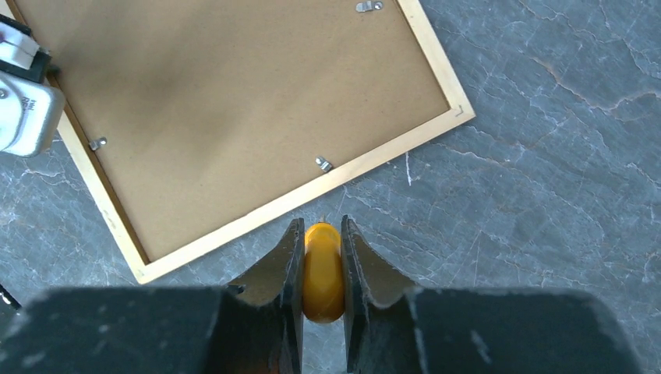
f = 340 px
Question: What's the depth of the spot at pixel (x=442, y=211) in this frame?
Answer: Roughly 302 mm.

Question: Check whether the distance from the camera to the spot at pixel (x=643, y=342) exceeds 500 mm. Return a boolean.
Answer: false

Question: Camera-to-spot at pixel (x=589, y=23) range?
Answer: Roughly 281 mm from the viewpoint.

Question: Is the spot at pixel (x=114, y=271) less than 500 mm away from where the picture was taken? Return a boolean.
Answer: true

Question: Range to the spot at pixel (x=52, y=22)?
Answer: That's 316 mm.

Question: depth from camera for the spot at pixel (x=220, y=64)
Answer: The spot at pixel (x=220, y=64) sits about 303 mm away.

